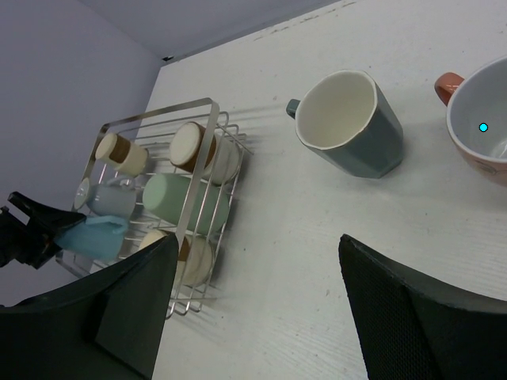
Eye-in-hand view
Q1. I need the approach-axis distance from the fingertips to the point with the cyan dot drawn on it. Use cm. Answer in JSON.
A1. {"estimate_cm": 13.0}

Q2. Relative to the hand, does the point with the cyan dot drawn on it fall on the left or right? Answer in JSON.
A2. {"estimate": "right"}

